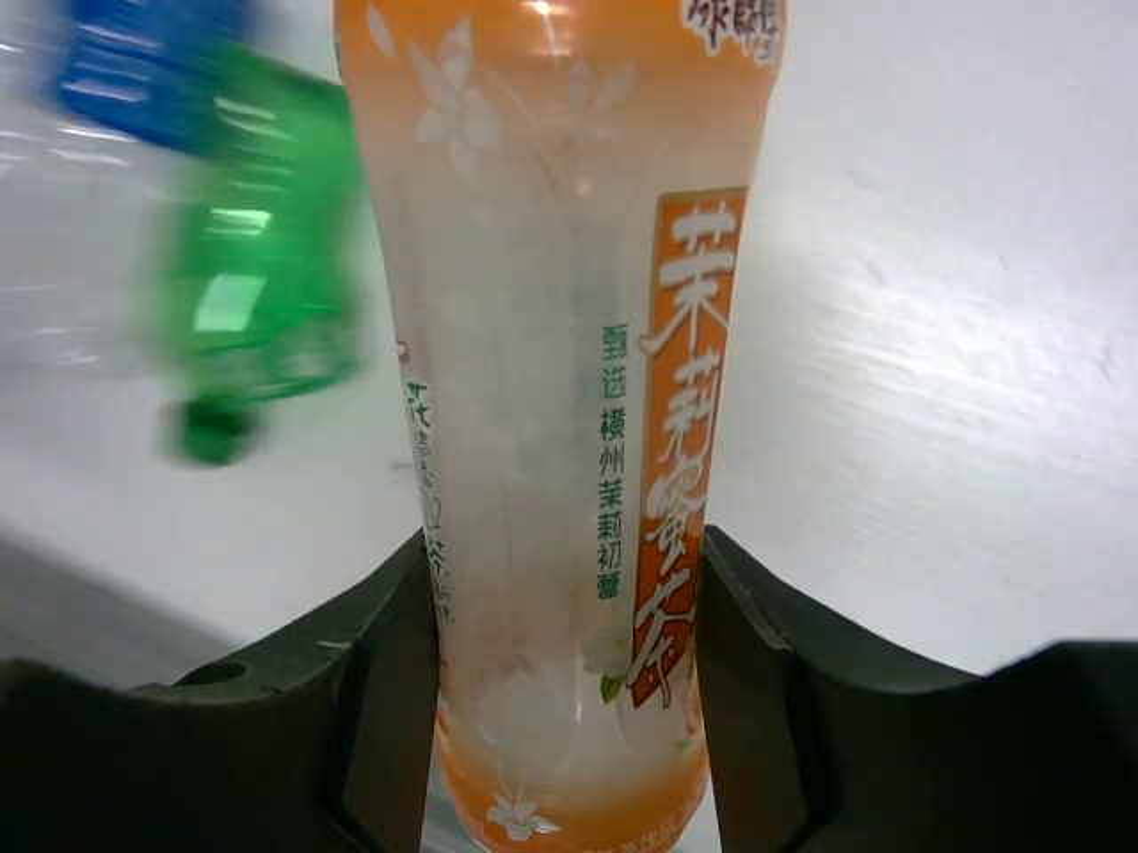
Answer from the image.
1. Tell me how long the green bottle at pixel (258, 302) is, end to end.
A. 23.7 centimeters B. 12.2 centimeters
B. 12.2 centimeters
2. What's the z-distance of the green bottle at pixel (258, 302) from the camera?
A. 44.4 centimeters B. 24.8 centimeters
B. 24.8 centimeters
